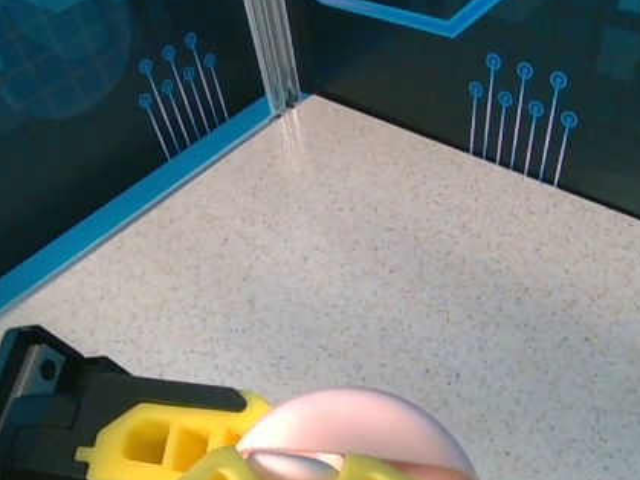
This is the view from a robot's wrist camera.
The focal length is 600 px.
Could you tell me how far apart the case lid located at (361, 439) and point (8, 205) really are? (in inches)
27.6 in.
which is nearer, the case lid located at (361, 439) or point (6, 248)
The case lid located at (361, 439).
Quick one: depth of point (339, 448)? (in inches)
4.2 in.
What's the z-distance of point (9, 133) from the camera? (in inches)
26.0 in.
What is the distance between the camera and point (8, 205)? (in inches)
27.3 in.
